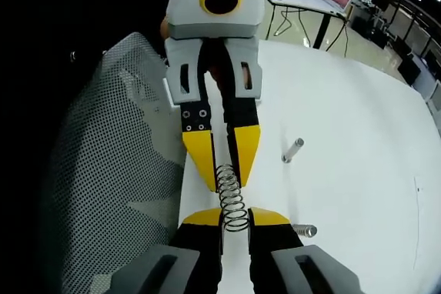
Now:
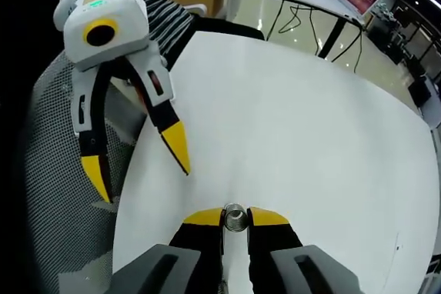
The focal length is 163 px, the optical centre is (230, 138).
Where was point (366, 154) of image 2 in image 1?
[370, 115]
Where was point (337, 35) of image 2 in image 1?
[324, 30]
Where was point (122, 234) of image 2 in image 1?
[192, 203]
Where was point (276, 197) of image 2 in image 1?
[316, 145]
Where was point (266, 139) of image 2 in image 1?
[298, 107]
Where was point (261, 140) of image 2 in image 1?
[294, 108]
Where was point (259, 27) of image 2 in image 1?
hidden
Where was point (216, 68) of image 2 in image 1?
hidden
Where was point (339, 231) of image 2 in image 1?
[366, 170]
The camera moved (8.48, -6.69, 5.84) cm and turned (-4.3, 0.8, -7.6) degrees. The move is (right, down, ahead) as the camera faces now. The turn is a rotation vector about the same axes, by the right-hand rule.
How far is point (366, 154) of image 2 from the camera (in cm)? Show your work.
Match in image 1: (370, 115)
Lens distortion: too large to triangulate
Depth by eye ~ 24.6 cm
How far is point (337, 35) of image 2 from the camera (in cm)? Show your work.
Match in image 1: (324, 30)
Lens distortion: too large to triangulate
Depth by eye ~ 47.1 cm
